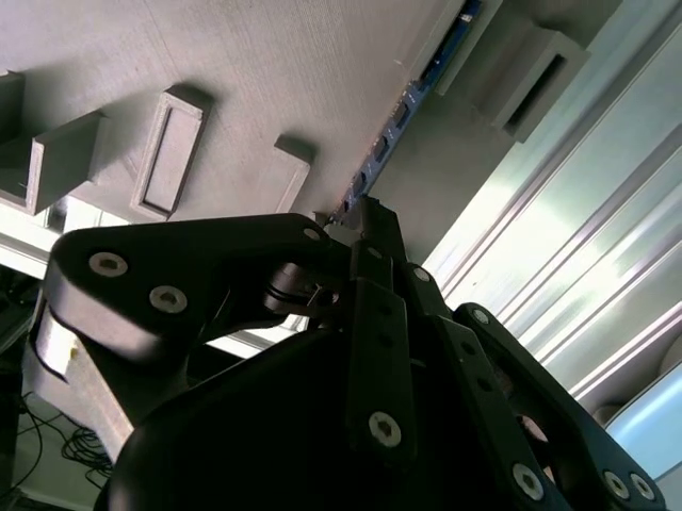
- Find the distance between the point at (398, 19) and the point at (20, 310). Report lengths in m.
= 1.069
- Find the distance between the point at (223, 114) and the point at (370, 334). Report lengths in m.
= 0.131
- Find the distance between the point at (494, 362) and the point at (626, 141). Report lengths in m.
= 0.138
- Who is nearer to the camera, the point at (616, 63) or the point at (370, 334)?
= point at (370, 334)
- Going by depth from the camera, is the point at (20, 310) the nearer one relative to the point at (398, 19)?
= No.
